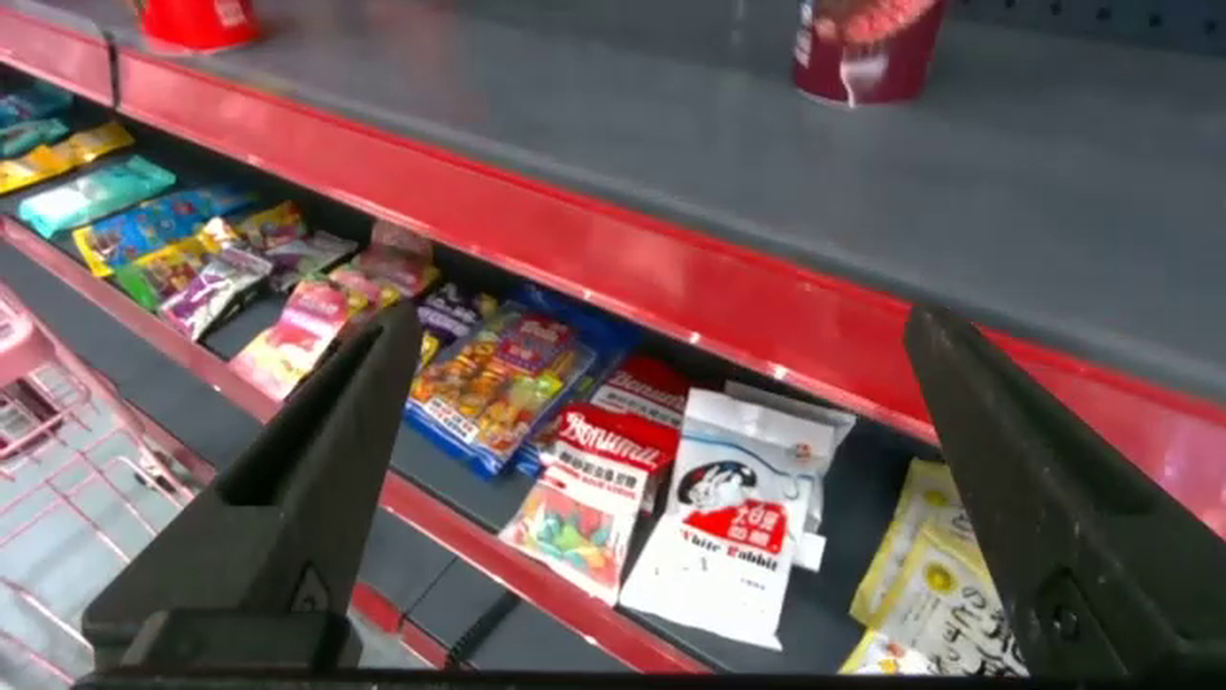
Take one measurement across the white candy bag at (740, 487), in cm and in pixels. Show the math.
Actual size: about 20.4 cm
Edges: (699, 627), (764, 408)
Size in pixels = sqrt((764 - 699)^2 + (627 - 408)^2) = 228 px
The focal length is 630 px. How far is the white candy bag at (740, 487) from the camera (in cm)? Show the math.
Depth = focal length * actual size / size in pixels = 630 * 20.4 / 228 = 56.4 cm
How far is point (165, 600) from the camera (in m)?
0.066
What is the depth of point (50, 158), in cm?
114.5
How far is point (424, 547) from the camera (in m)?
0.998
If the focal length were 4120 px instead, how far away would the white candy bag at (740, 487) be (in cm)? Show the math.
Depth = focal length * actual size / size in pixels = 4120 * 20.4 / 228 = 368.6 cm
